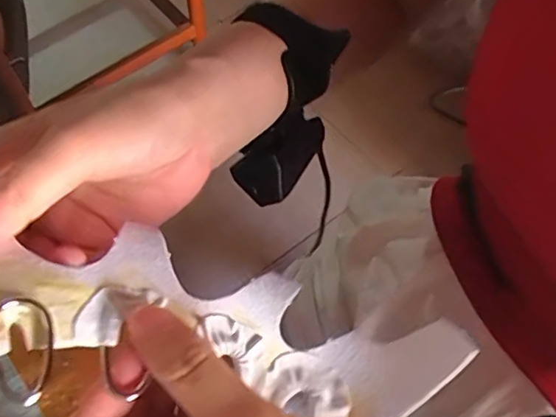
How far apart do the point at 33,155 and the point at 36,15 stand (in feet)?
4.507

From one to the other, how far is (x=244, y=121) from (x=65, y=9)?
4.708 ft

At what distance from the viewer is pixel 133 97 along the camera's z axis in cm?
22.8

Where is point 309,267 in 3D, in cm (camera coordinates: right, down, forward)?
(2.7, 5.2, 50.6)

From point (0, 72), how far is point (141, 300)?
3.534 feet

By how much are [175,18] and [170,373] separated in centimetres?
167.9

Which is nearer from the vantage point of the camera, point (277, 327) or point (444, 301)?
point (277, 327)

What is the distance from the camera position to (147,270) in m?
0.208

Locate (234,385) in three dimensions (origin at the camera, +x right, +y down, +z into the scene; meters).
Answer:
(-0.013, 0.053, 0.169)

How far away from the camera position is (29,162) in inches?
7.90

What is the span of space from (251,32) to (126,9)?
141.7 cm

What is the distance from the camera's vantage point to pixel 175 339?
0.180m

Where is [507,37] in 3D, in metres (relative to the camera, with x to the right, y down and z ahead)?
(0.100, -0.074, 0.258)

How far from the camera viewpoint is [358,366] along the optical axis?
21.3 centimetres

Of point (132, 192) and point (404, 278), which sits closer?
point (132, 192)

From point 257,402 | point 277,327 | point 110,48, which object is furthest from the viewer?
point 110,48

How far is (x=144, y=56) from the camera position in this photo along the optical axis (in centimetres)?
118.8

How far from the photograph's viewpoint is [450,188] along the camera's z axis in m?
0.456

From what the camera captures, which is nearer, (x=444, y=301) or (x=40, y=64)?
(x=444, y=301)

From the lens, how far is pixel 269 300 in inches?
8.62

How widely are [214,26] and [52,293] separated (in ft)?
4.390

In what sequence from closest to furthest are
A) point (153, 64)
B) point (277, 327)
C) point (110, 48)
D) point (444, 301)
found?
point (277, 327), point (444, 301), point (153, 64), point (110, 48)

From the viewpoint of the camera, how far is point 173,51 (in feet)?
4.043
